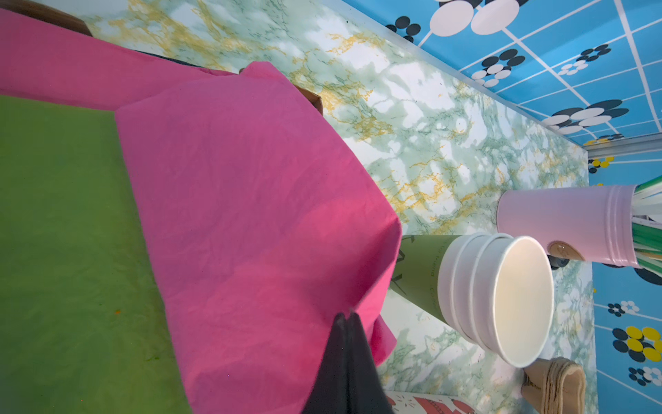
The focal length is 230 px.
[request] Can you tell me whether the spot at (103, 145) or the spot at (510, 133) is closer to the camera?
[reply] spot at (103, 145)
[request] Estimate the distance from the camera to the spot at (483, 389). Use millimeters. No need to be exact.
[reply] 376
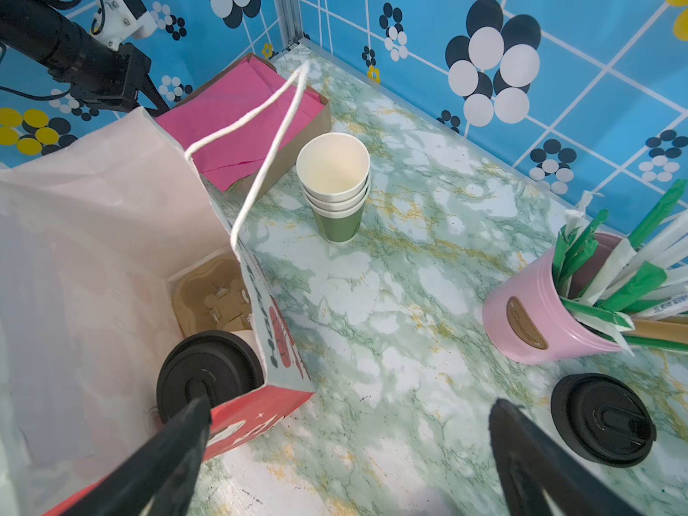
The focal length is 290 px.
[request] Can you tell me whether the spot at (54, 340) or the spot at (52, 250) is closer to the camera?
[reply] spot at (54, 340)
[request] Estimate the distance from the camera to the spot at (626, 390). Use millimeters. No need to be exact.
[reply] 336
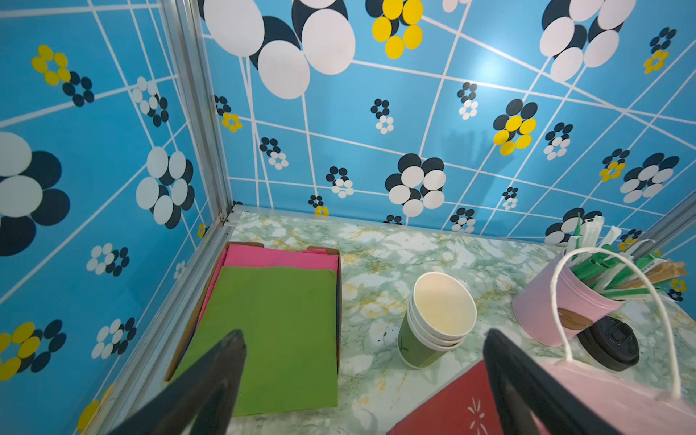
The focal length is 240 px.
[request] Can you tell me whether the spot at (277, 69) or the spot at (250, 308) is closer to the camera?
[reply] spot at (250, 308)
[request] Estimate the distance from the camera to the spot at (164, 333). Use millimeters. No need to be exact.
[reply] 388
